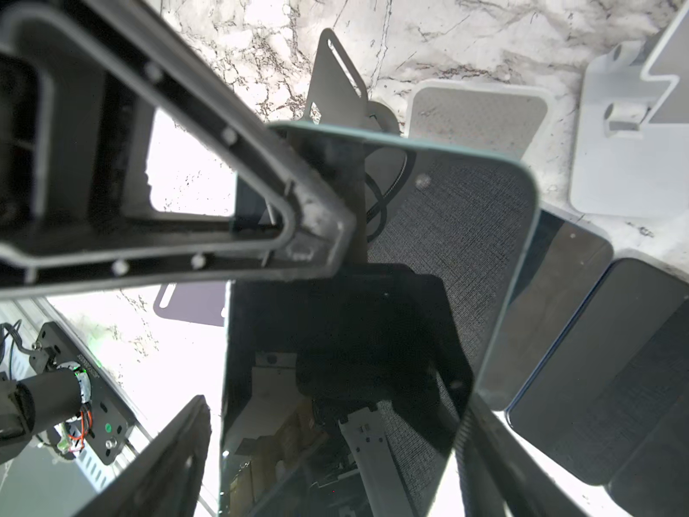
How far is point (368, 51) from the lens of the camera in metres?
0.278

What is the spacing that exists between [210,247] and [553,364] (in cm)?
26.7

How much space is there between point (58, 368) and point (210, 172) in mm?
323

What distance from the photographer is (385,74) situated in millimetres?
274

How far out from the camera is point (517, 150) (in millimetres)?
160

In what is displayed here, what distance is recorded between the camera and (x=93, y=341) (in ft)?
1.182

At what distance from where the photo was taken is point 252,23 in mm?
307

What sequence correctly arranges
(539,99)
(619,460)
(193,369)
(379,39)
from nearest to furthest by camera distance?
(539,99) → (619,460) → (379,39) → (193,369)

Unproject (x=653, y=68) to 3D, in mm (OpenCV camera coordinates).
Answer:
(166, -96, 172)

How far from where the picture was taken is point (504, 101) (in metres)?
0.142

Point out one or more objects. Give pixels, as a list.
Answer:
- teal-edged phone (359, 350)

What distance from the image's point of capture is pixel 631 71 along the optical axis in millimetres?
227

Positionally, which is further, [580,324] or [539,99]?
[580,324]

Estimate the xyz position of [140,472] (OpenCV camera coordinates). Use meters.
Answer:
(-0.043, 0.042, 0.058)

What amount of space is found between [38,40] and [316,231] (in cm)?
5.6

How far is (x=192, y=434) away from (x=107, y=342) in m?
0.398

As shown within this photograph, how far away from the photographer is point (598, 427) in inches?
9.14
